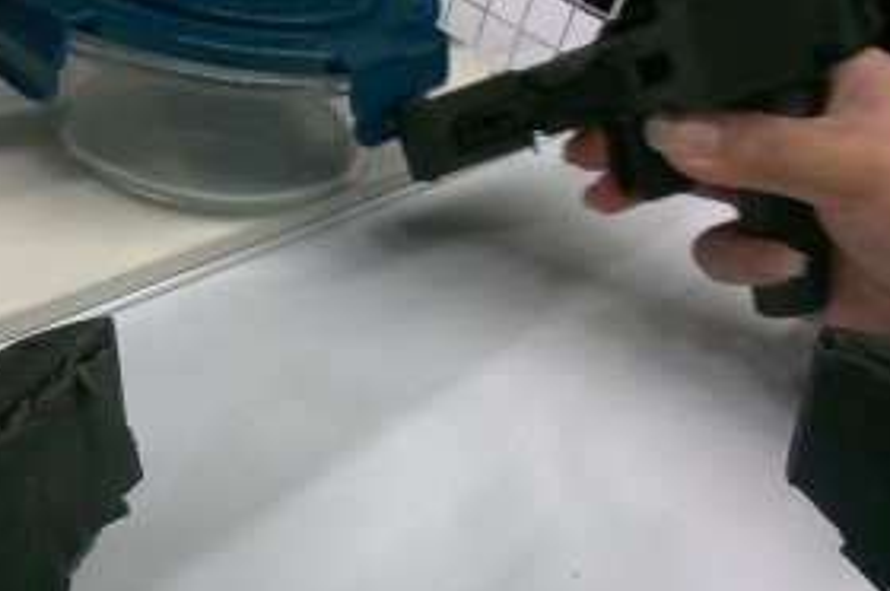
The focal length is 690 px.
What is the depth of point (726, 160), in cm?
20.1
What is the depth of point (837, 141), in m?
0.20
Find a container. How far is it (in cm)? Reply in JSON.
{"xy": [198, 87], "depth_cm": 21.0}
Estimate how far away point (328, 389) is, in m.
0.22
